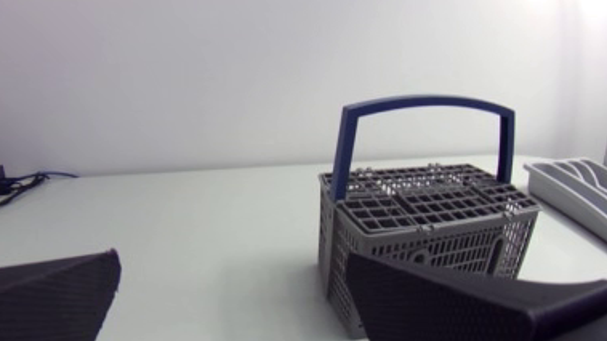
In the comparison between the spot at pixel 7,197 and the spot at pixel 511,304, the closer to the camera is the spot at pixel 511,304.
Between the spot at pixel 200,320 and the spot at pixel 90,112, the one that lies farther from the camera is the spot at pixel 90,112.
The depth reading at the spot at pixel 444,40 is 81.8 cm.
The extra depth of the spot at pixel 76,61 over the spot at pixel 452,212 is 32.0 cm.
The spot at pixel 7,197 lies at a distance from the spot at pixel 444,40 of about 105.9 cm.
